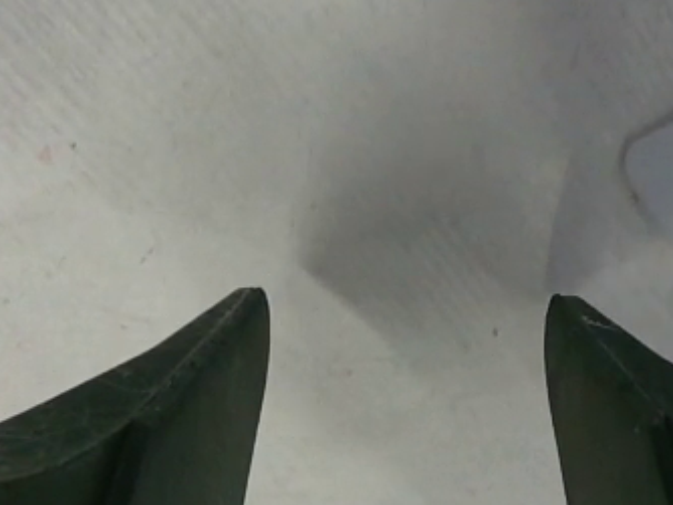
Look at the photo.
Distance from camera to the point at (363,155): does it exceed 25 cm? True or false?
False.

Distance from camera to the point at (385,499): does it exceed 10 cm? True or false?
True.

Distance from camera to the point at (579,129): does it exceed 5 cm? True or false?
True.

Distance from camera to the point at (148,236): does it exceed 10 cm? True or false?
True.

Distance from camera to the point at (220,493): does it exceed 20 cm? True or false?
False.

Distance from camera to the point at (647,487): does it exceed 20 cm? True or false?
False.

